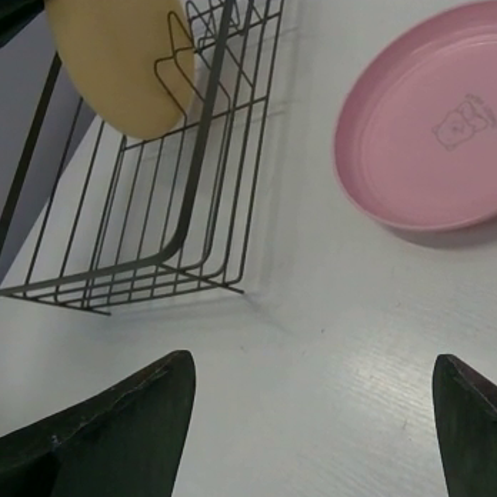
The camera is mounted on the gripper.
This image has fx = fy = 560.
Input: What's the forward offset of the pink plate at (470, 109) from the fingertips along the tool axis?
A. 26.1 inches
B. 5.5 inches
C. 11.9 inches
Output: C
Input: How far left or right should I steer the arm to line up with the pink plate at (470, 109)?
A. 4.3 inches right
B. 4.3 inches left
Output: A
